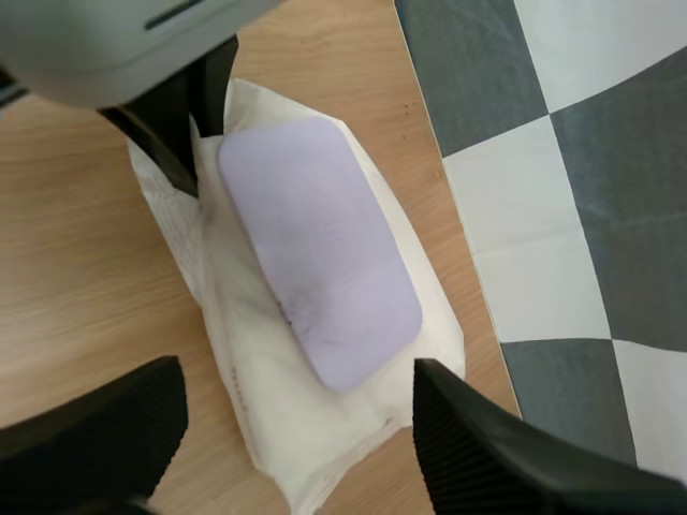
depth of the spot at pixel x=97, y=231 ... 8.0 inches.
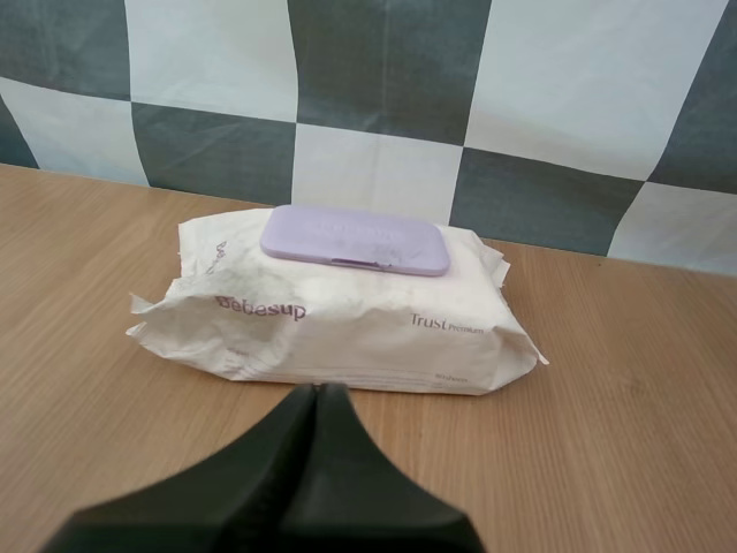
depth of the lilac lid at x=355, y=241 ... 10.3 inches.
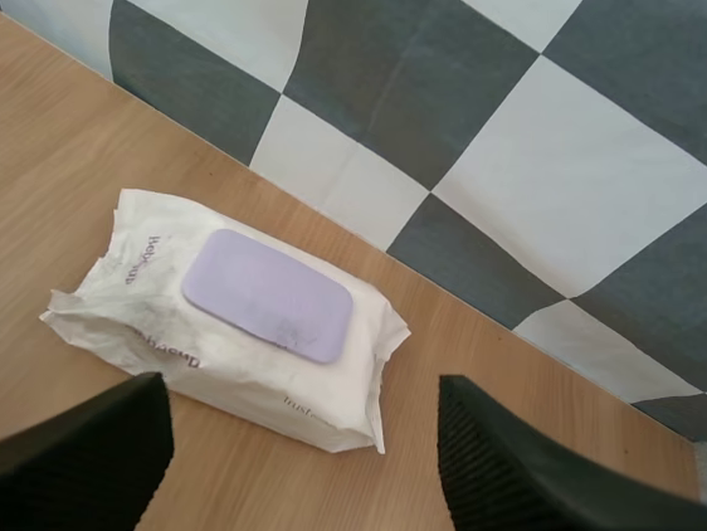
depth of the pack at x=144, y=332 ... 11.5 inches.
